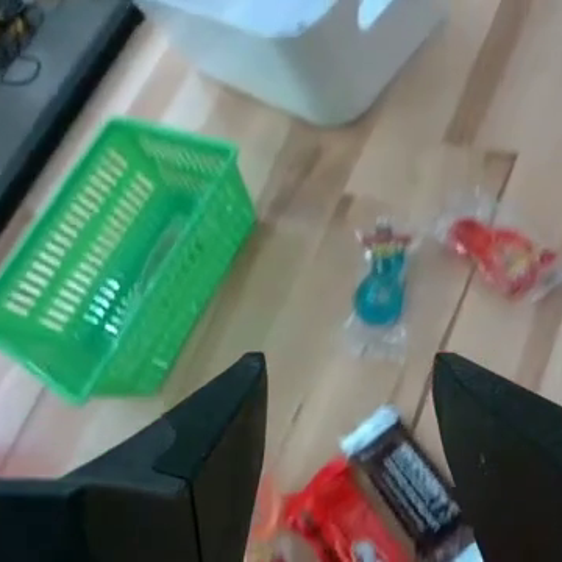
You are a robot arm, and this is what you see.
If the left and right halves of the photo were swapped, would the tiny teal sweet at (380, 297) end up in the right half?

no

Suppose the planner mirrors the frame horizontally. Which side, right or left, holds the tiny teal sweet at (380, 297)?

left

If the photo were mistakenly rotated 180 degrees and then flipped left-to-right, which side of centre would the brown-and-silver candy at (408, 484) be on, right or left?

right

Pick the item nearer the photo's right edge: the tiny red-orange sweet at (500, 256) or the brown-and-silver candy at (408, 484)?

the tiny red-orange sweet

If the gripper shifted slightly right, as seen from its camera, would its distance to the tiny red-orange sweet at (500, 256) become larger or smaller?

smaller

